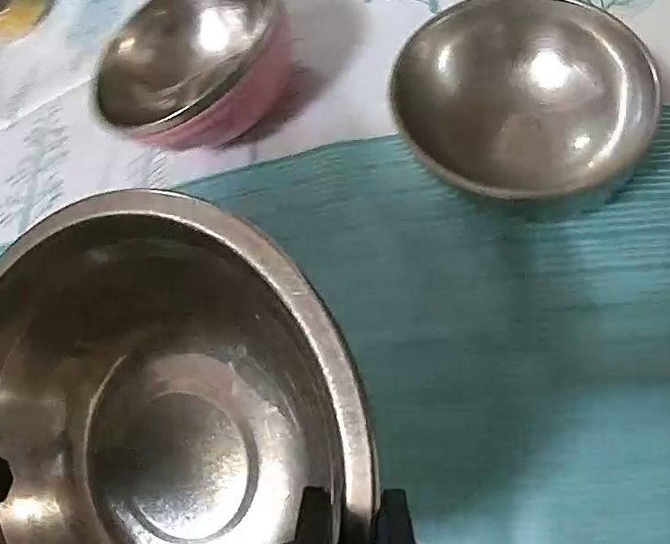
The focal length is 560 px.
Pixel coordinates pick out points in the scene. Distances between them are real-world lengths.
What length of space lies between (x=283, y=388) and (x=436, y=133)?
125 mm

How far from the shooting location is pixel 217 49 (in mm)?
301

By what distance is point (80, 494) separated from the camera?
16.5 cm

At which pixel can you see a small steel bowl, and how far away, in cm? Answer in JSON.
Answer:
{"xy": [525, 93], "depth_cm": 22.3}

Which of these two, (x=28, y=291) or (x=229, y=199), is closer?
(x=28, y=291)

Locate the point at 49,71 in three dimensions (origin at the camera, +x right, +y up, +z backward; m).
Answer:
(-0.272, 0.203, -0.455)

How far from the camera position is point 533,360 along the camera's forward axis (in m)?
0.214

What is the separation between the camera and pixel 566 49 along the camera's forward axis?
20.8 cm

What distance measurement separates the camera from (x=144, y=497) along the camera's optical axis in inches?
6.43

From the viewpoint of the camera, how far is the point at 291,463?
15.3cm

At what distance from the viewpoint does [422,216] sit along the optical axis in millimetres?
256

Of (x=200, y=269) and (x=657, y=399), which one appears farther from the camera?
(x=657, y=399)

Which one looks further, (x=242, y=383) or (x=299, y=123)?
(x=299, y=123)

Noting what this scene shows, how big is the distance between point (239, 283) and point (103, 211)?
0.141 ft

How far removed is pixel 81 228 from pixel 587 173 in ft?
0.583

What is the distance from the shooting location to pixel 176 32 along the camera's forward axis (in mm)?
303

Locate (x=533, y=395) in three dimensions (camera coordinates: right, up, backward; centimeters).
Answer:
(8.1, -4.8, -20.8)

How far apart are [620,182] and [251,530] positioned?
17.7cm
